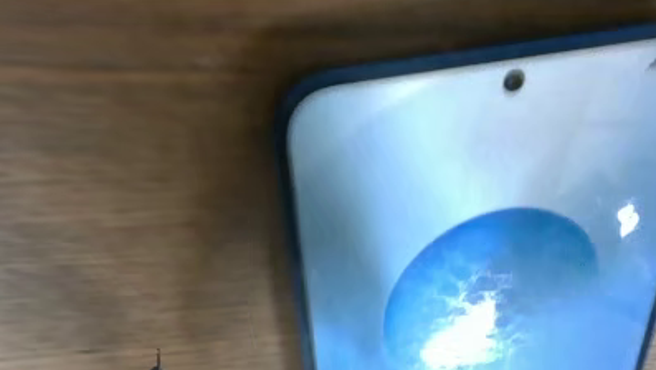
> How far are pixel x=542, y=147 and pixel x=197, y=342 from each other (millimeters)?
73
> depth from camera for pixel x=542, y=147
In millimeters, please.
90
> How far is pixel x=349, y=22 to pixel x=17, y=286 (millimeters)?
73
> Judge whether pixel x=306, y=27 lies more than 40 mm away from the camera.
Yes.
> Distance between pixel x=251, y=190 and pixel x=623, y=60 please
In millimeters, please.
62
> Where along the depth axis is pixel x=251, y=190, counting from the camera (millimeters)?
93
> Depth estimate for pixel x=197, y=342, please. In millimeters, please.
104
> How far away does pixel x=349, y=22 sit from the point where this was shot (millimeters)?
86
